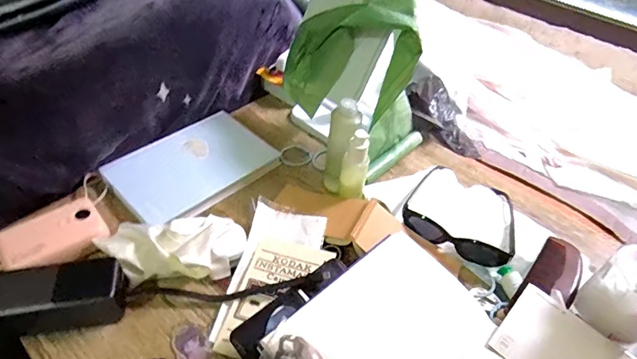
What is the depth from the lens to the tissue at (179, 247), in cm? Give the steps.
Edges: (98, 249), (246, 236)
Actual size across the view ≈ 17.2 cm
Apparent size = √((246 − 98)² + (249 − 236)²) = 149 px
Focal length ≈ 430 px
Distance = focal length × actual size ÷ apparent size = 430 × 17.2 ÷ 149 = 49.6 cm
